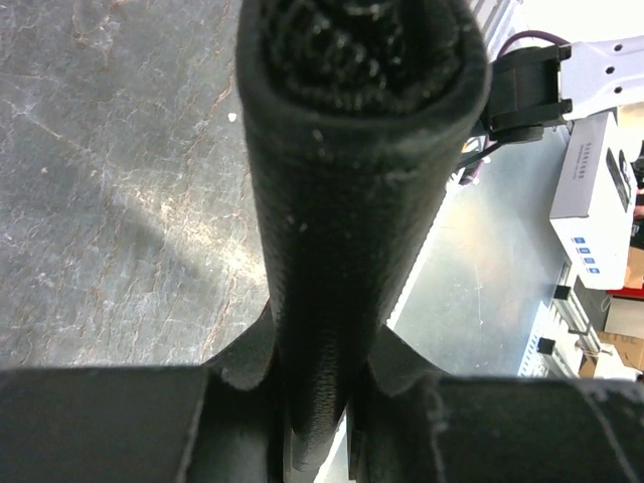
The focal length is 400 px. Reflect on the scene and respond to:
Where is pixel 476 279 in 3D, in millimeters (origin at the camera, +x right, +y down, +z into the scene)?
(214, 52, 566)

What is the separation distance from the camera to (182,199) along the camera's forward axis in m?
0.29

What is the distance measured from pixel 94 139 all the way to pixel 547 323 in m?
0.77

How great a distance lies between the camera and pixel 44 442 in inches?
1.19

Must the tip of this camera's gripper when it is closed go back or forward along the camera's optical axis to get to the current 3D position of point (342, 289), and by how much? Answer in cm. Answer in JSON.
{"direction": "back", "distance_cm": 9.7}

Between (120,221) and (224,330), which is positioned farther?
(224,330)

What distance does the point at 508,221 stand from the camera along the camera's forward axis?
0.62 m

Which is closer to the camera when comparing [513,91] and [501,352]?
[513,91]

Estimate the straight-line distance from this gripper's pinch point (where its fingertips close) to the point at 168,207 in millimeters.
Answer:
186

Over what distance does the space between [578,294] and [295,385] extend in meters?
0.86

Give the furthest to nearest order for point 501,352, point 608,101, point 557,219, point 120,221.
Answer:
point 557,219 > point 501,352 > point 608,101 > point 120,221

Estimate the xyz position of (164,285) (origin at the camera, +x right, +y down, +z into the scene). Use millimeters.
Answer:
(-120, 31, 289)

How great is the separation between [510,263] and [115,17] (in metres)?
0.60

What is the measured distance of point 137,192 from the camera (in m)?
0.27

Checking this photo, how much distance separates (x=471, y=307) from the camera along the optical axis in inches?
22.00

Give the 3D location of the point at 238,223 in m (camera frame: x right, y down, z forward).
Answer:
(-0.073, -0.016, 0.325)

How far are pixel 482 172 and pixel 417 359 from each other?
54.6 cm

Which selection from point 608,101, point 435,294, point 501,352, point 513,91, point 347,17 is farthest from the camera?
point 501,352

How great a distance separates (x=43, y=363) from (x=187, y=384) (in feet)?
0.90

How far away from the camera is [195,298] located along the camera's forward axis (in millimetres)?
305

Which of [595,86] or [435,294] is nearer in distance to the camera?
[595,86]

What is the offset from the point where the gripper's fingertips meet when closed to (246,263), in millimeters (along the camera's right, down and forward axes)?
(-67, -2, 182)

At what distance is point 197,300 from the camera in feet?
1.00

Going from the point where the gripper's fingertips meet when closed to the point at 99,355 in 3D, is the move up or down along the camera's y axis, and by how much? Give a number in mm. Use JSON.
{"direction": "down", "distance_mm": 57}

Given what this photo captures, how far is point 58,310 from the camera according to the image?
0.25 metres

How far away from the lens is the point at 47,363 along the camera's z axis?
0.24 m

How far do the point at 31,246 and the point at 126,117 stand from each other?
10.2 cm
